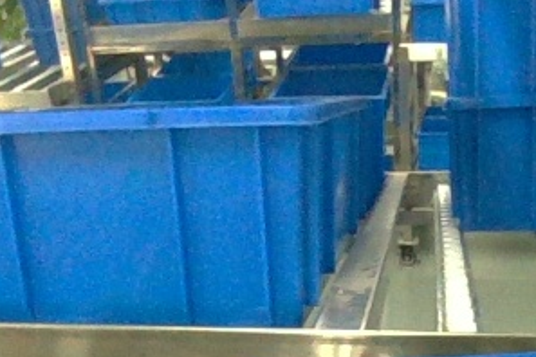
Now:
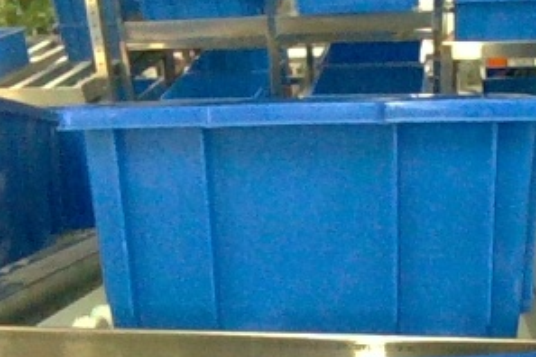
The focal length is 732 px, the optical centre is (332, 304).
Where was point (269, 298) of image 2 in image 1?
[73, 293]
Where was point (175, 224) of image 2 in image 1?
out of view
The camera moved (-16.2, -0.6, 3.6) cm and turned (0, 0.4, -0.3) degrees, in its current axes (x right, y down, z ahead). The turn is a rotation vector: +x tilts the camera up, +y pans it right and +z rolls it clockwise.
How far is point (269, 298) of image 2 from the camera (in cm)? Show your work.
In image 1: (73, 293)
Lens distortion: small
With the camera's turn undone = (73, 293) rotated by (0, -0.4, 0.3) degrees = (67, 292)
Disparity in x = 67 − 269 = -202 px
Pixels from centre = 67 − 332 = -265 px
Depth = (focal length × move right − pixels from centre × move ahead) ÷ disparity = (732 × (-16.2) − (-265) × 3.6) ÷ (-202) = (-11858.4 − (-954)) ÷ (-202) = -10904.4 ÷ (-202) = 54.0 cm
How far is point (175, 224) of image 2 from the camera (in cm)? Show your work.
In image 1: out of view, so can't triangulate
Depth by eye ≈ 53.0 cm
